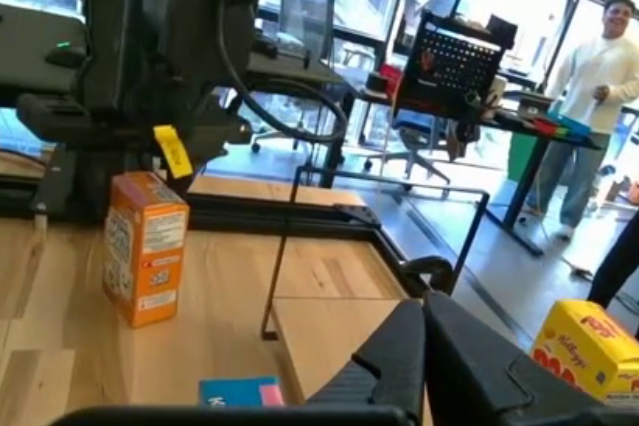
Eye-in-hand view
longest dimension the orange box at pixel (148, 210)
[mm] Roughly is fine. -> ~142 mm
